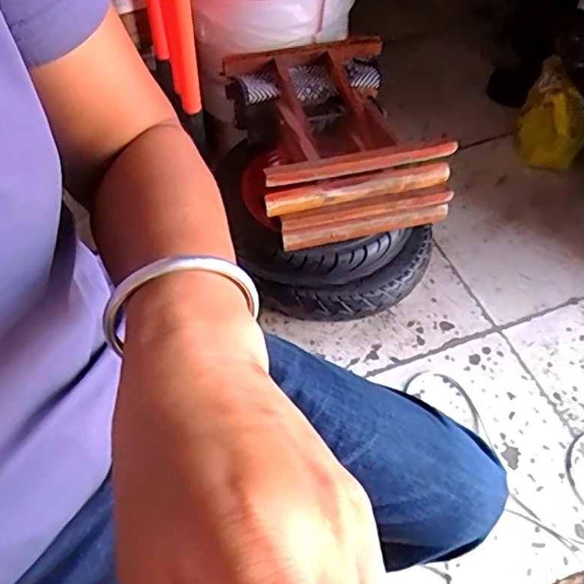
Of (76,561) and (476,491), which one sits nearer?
(76,561)

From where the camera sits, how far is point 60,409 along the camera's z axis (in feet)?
1.100

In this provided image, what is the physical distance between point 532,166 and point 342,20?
63.9 cm

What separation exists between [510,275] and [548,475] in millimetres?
422

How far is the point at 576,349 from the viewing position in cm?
114.6

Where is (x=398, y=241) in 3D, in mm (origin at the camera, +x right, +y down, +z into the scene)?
(188, -90, 1025)

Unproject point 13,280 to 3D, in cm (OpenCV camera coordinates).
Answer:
(-12.3, -0.5, 25.3)

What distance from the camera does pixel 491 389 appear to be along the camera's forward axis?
109.8 centimetres

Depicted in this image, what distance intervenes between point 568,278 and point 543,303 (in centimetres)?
10.4

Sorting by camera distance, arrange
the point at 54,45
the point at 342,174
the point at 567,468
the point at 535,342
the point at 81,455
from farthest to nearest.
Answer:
the point at 535,342, the point at 567,468, the point at 342,174, the point at 81,455, the point at 54,45

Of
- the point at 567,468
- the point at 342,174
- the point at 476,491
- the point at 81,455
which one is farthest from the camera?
the point at 567,468

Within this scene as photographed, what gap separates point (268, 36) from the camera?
3.514 feet

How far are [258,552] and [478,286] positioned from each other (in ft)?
3.883

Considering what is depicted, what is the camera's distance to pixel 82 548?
363 mm

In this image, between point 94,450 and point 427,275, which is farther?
point 427,275

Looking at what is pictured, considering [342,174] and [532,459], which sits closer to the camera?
[342,174]

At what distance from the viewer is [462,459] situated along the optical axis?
20.19 inches

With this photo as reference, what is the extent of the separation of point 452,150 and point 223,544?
0.895 meters

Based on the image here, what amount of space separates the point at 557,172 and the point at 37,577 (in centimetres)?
145.0

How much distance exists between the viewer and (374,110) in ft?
3.423

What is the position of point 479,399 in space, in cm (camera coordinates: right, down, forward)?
(34.7, 19.9, 108.5)

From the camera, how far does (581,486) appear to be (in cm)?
99.4

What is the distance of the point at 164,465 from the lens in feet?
0.507
